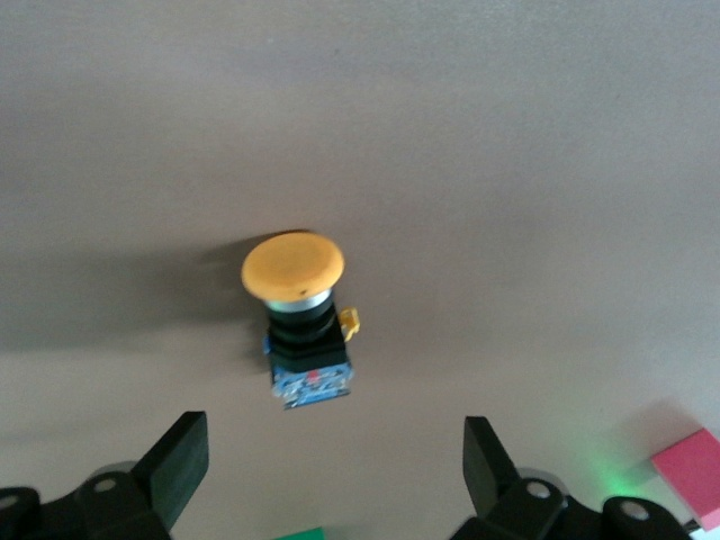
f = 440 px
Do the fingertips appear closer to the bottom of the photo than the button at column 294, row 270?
yes
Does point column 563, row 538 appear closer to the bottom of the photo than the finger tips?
yes
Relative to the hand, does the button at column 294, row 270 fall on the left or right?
left
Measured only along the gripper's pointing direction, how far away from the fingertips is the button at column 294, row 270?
~0.8 cm
